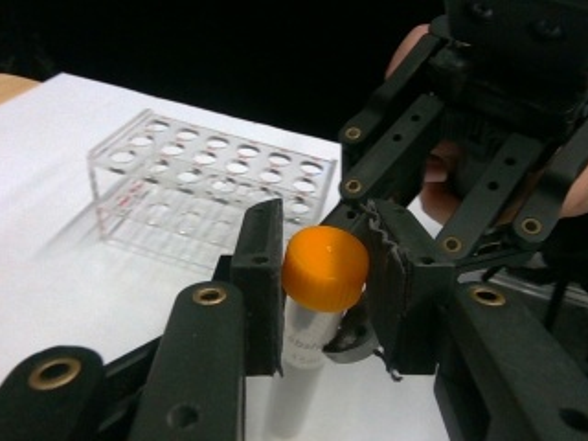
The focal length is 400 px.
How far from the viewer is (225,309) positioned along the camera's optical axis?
0.066m

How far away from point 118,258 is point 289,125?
721mm

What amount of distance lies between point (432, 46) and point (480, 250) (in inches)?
3.27

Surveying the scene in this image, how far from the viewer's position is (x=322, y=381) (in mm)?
239

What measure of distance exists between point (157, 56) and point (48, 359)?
110.8 cm

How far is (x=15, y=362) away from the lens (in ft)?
0.703

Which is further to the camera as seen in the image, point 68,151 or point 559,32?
point 68,151

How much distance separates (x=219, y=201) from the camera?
0.248 m

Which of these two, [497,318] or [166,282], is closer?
[497,318]

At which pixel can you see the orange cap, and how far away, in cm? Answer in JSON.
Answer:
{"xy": [326, 269], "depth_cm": 9.6}

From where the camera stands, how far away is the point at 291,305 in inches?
4.07

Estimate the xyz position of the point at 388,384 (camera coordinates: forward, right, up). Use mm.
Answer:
(245, 58, -101)

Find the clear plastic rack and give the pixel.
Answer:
(210, 180)

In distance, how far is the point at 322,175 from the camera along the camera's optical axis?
0.932 feet

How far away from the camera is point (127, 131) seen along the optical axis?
0.910 feet

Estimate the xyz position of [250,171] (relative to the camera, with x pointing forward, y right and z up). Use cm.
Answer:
(27.3, -3.0, 3.3)

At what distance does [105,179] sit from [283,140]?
191 mm

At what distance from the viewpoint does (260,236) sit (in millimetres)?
92

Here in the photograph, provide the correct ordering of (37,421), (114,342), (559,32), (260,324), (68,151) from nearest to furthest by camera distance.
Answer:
(37,421)
(260,324)
(559,32)
(114,342)
(68,151)
